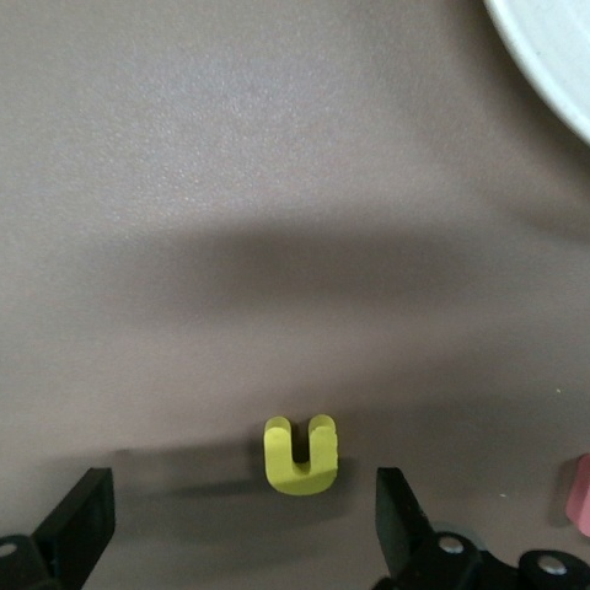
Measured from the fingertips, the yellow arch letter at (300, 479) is 2.2 cm away.
